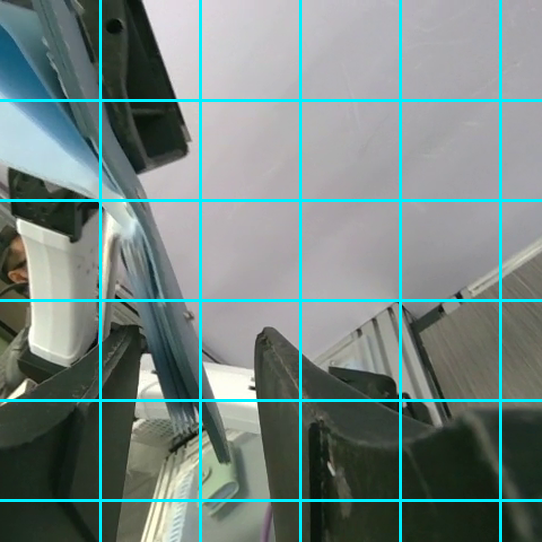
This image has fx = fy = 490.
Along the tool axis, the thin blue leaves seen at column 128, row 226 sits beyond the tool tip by 1.4 cm.
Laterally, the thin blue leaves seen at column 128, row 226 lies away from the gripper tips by 1.8 cm to the left.
